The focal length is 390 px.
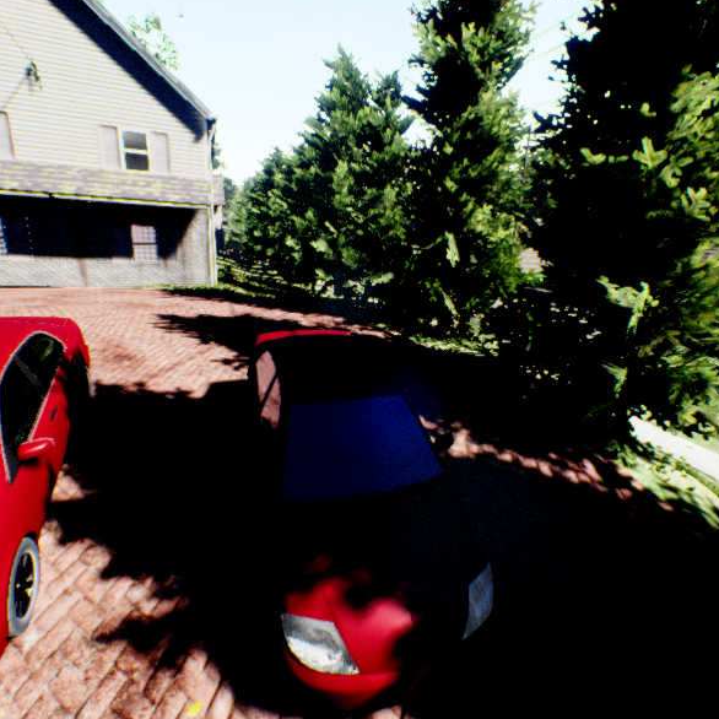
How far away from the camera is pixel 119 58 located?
47.1 feet

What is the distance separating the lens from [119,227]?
16.0 meters

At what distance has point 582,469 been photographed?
233 inches

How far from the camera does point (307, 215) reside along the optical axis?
2511 centimetres

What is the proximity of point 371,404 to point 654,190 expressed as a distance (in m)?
4.89

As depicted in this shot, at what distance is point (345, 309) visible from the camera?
41.9 ft

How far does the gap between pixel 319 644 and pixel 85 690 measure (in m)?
1.81

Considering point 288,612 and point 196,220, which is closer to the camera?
point 288,612

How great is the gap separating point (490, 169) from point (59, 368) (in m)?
9.82

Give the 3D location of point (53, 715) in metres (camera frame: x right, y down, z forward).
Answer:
(-2.14, 2.49, 2.91)

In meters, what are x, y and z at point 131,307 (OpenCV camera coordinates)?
(-6.56, -1.54, 11.52)

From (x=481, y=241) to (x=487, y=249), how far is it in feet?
1.01

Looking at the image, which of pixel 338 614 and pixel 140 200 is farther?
pixel 140 200

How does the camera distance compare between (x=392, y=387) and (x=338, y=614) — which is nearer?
(x=338, y=614)

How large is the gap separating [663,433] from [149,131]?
19.6 metres

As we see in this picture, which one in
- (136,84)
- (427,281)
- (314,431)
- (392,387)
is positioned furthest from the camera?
(136,84)

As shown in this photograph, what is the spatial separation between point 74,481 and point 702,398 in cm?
812

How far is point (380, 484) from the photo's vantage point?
3682 millimetres

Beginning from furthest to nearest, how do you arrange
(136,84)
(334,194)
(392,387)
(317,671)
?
(334,194), (136,84), (392,387), (317,671)

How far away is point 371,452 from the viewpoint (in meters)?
3.84

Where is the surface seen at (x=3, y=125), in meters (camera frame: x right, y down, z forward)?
(-12.48, -8.23, 13.90)

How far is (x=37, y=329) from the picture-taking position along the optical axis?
4765 millimetres

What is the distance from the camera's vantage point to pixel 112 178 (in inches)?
594
